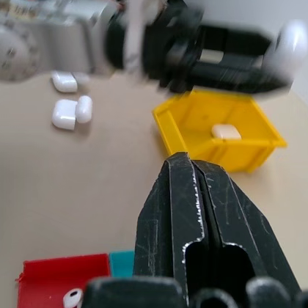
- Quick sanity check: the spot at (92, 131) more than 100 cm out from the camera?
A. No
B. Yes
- A
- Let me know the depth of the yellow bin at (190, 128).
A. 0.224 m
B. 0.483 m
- B
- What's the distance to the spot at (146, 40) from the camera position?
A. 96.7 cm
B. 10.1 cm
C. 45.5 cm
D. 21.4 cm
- D
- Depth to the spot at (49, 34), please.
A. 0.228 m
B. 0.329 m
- A
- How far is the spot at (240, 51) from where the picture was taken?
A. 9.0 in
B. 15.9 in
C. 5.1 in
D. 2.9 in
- A
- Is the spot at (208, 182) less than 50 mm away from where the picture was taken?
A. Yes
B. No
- B
